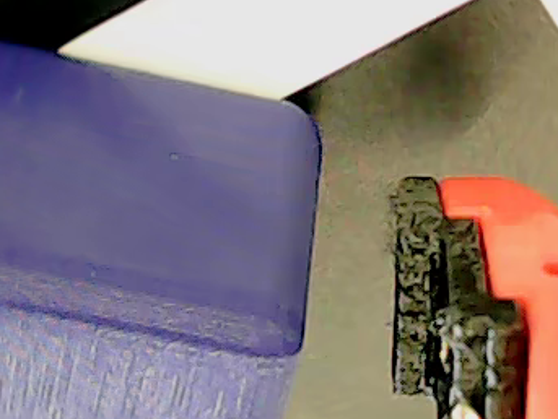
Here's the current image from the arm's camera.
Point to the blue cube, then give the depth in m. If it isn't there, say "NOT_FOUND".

x=80, y=330, 0.097 m

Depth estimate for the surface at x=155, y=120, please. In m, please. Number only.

0.124

